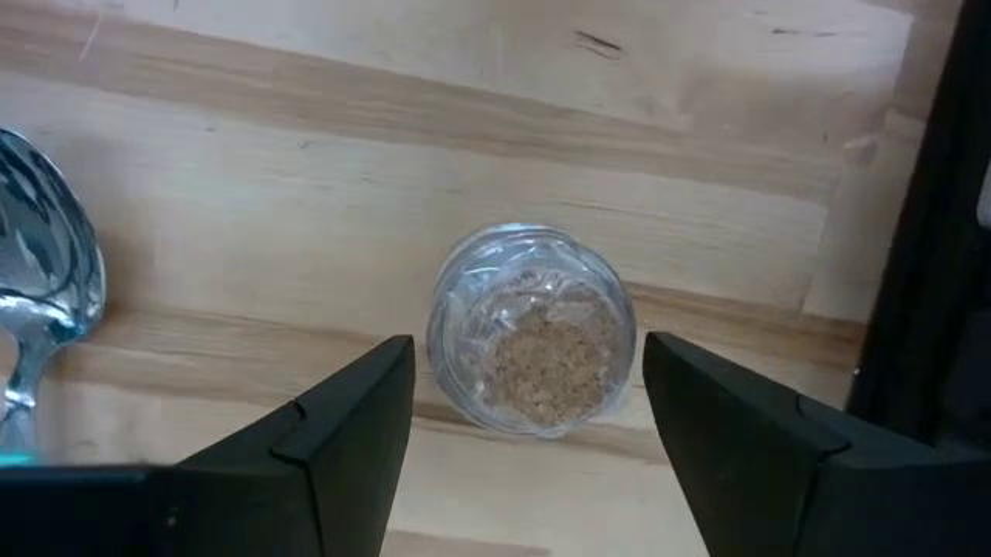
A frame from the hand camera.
Relative to the gripper, how far over to the left or right is the metal spoon @ (53, 287)? Roughly is fine. Answer: About 12 cm to the left.
Determine the axial distance between the fingertips and the metal spoon @ (53, 287). Roughly is fine. Answer: 2 cm more.
